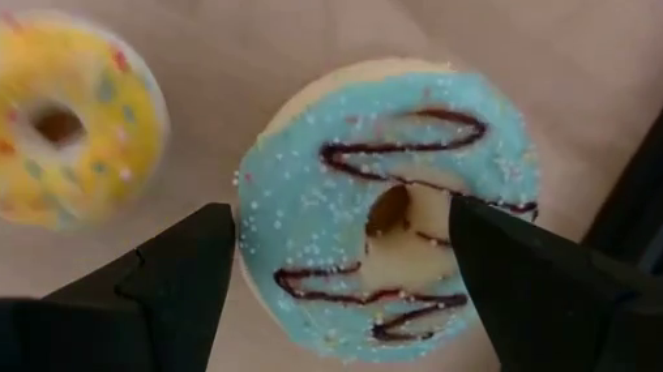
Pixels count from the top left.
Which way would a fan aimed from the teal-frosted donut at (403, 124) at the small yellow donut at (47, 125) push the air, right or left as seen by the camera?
Left
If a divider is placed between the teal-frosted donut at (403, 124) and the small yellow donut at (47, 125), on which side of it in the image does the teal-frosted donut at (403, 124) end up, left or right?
Right
